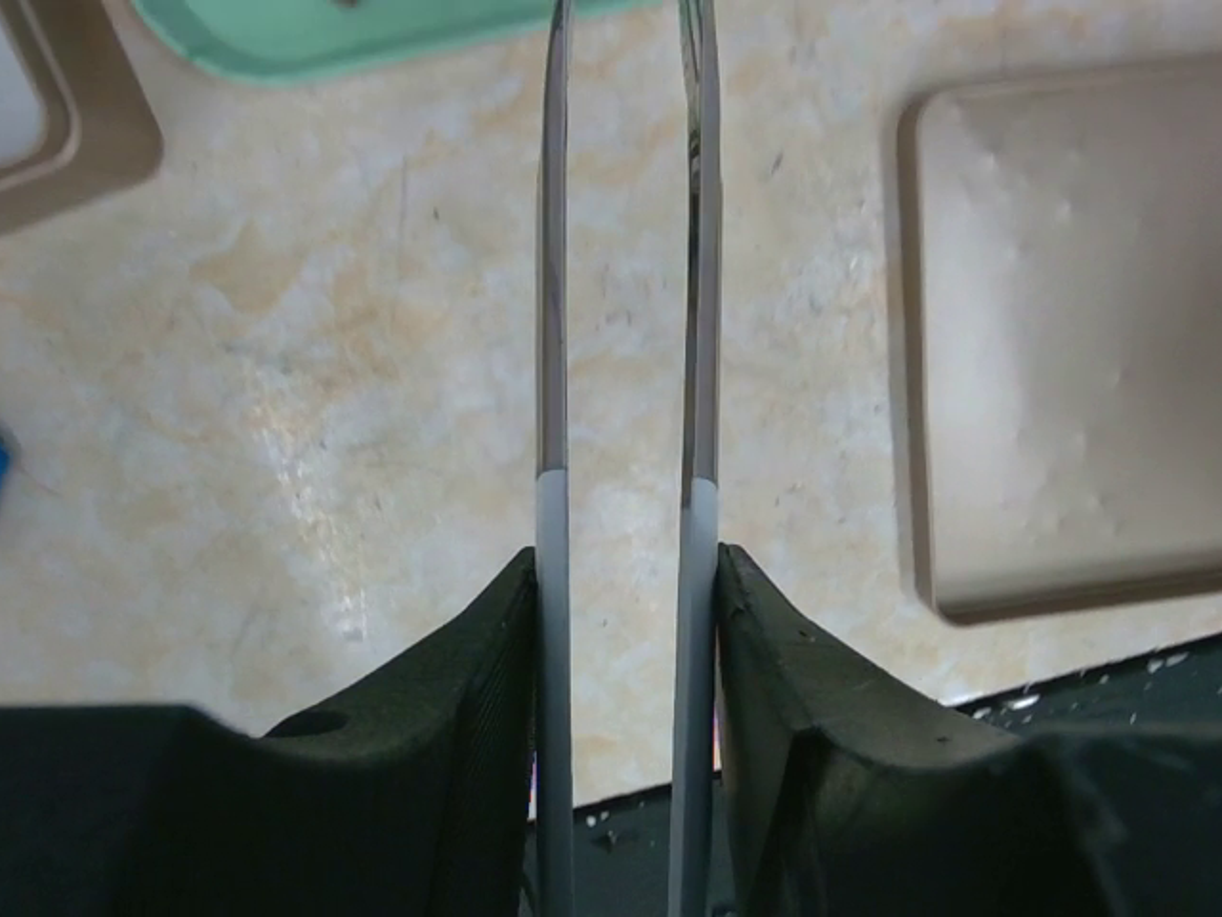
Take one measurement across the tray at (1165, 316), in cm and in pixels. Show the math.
Physical size ≈ 20.8 cm
Opposite edges: (1141, 66), (1202, 591)
Apparent size = √((1202 − 1141)² + (591 − 66)²) = 529 px
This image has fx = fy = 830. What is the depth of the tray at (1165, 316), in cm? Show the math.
Depth = focal length × physical size / apparent size = 830 × 20.8 / 529 = 32.6 cm
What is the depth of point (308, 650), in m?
0.326
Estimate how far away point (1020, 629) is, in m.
0.340
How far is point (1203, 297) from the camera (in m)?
0.311
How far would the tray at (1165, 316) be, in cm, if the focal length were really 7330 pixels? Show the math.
Depth = focal length × physical size / apparent size = 7330 × 20.8 / 529 = 288.2 cm
